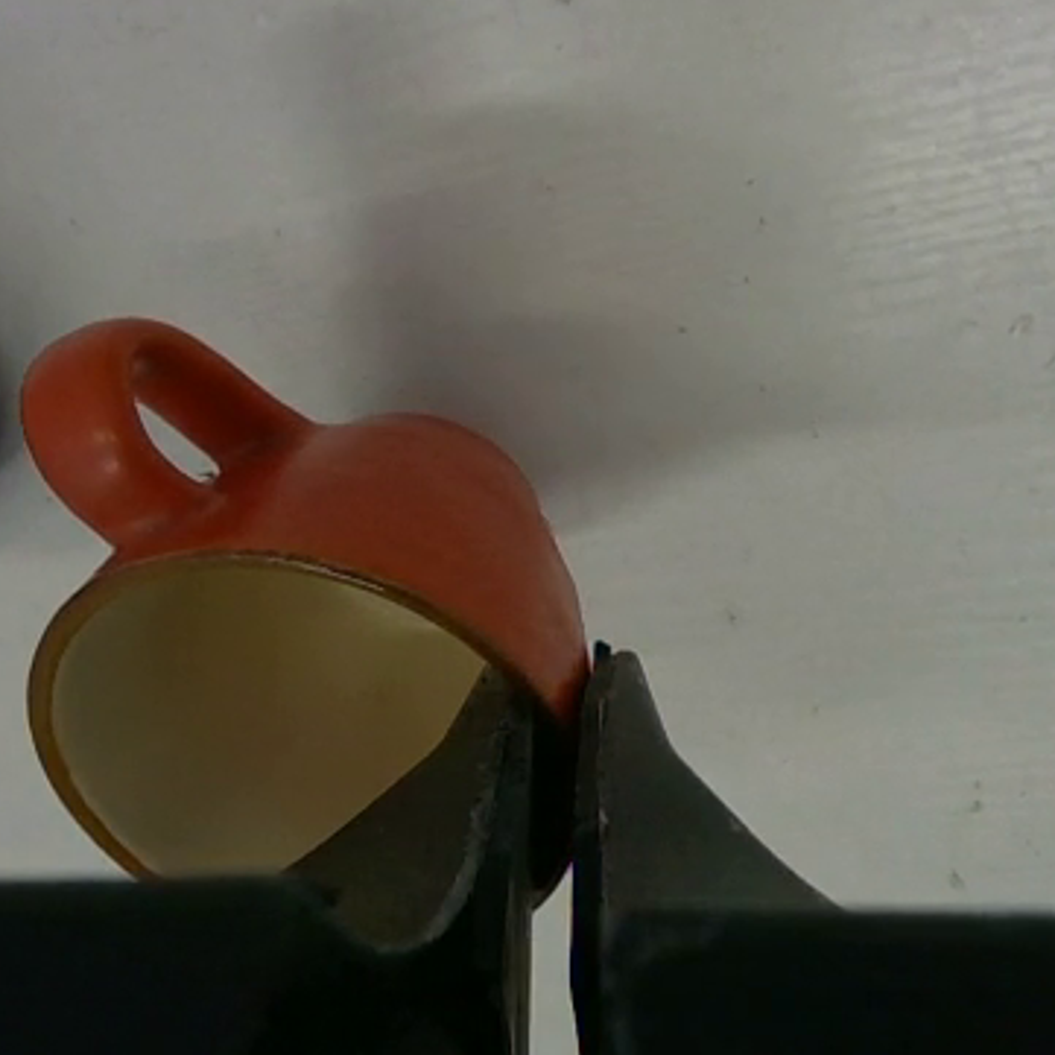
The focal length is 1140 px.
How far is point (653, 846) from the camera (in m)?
0.082
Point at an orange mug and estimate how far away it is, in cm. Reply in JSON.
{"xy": [293, 621], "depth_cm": 15.6}
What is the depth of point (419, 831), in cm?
8.5
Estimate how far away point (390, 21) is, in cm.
15.0
